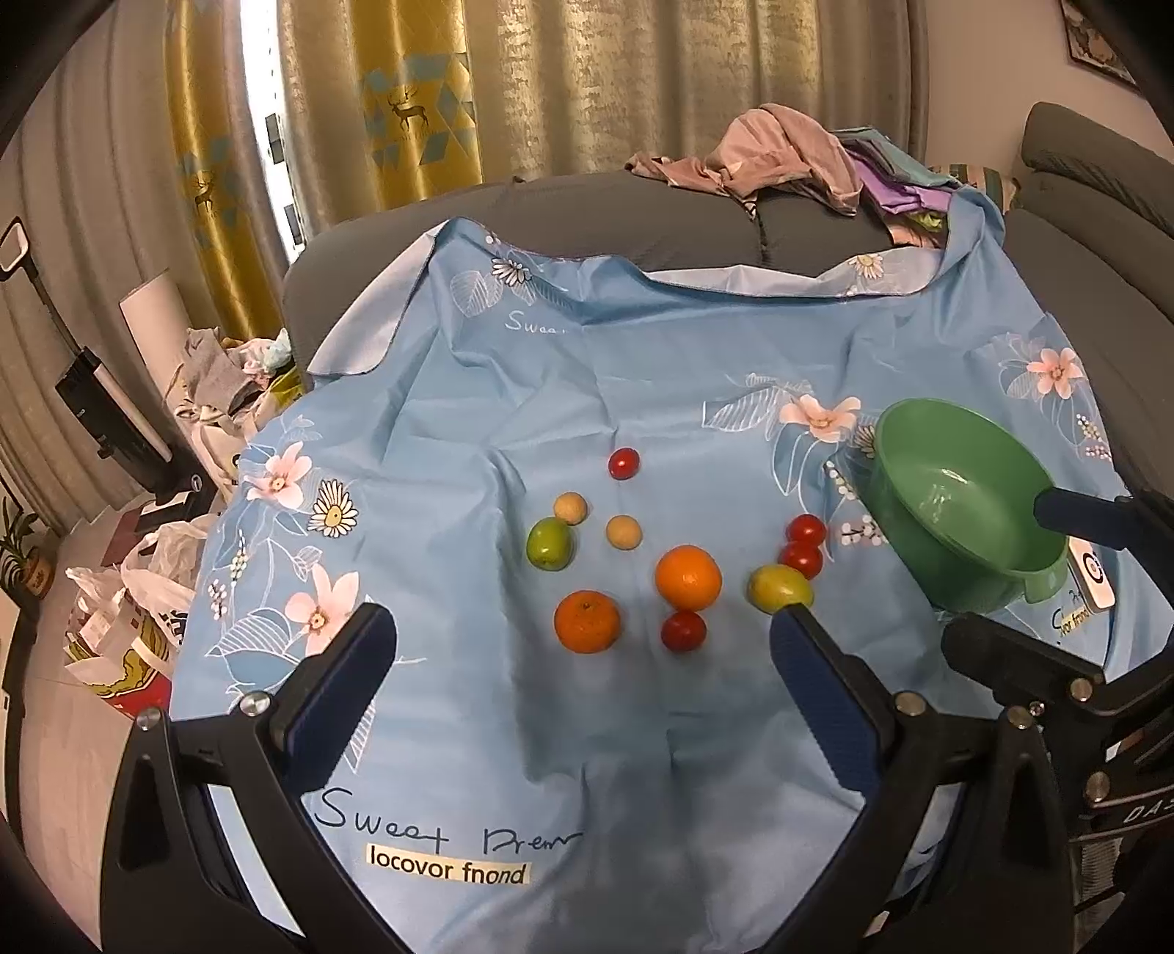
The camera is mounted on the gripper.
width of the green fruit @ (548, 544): 3 centimeters
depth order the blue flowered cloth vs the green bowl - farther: the green bowl
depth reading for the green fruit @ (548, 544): 32 centimeters
